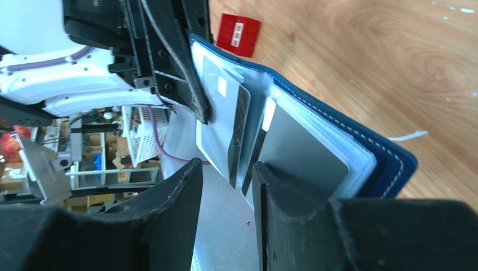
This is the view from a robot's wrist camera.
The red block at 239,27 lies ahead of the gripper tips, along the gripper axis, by 34 centimetres.
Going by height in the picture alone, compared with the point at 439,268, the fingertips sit higher.
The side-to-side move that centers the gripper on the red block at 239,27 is 1 centimetre to the right.
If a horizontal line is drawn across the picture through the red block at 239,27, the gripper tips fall below it.
